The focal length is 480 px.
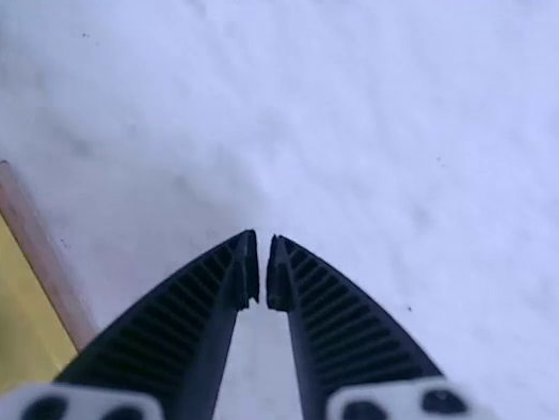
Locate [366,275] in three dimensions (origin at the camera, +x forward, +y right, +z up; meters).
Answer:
(0.153, 0.028, -0.021)

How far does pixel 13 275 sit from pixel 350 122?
113 mm

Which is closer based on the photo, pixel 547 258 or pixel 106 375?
pixel 106 375

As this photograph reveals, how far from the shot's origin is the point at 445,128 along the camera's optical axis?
0.140 meters

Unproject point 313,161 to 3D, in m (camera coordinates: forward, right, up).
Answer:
(0.144, 0.010, 0.014)

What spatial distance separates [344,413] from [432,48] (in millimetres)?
100

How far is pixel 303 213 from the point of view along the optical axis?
0.488ft

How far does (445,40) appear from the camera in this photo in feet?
0.431

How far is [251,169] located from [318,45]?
0.041 meters

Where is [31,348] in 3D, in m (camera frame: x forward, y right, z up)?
(0.158, -0.080, -0.045)

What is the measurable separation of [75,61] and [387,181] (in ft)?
0.322

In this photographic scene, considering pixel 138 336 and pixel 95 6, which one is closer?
pixel 138 336

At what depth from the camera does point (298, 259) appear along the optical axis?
123 millimetres

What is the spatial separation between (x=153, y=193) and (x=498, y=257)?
0.109 m

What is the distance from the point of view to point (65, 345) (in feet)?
0.522

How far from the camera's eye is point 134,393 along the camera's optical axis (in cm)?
8.3

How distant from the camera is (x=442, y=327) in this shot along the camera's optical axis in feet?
0.513

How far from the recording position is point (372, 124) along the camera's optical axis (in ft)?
0.460

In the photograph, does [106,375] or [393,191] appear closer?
[106,375]

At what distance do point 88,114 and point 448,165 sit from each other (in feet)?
0.355

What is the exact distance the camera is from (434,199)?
0.146 m
